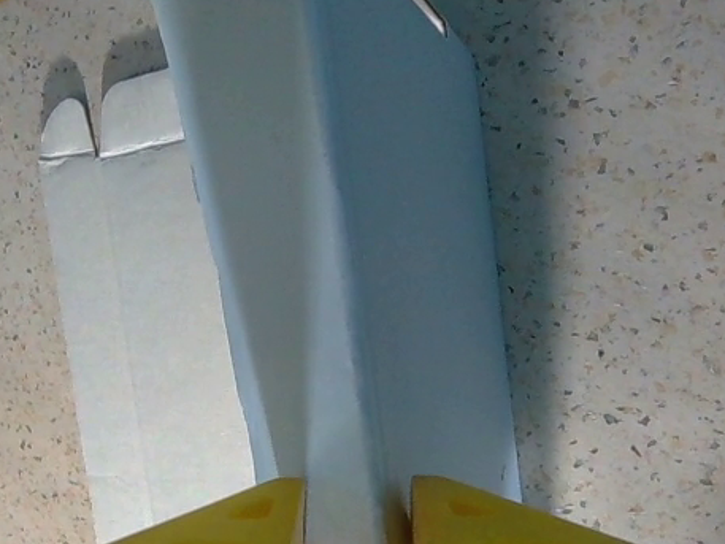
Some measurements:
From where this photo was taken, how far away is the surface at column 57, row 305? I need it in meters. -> The camera is separated from the surface at column 57, row 305 by 0.280 m.
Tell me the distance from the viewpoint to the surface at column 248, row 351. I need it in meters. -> The surface at column 248, row 351 is at a depth of 0.091 m.
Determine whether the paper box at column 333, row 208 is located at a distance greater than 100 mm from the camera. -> no
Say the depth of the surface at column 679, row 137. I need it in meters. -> Seen from the camera, the surface at column 679, row 137 lies at a depth of 0.180 m.
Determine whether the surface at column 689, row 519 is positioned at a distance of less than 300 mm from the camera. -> yes
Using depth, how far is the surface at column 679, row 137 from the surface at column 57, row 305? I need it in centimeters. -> The actual distance between the surface at column 679, row 137 and the surface at column 57, row 305 is close to 25.8 cm.
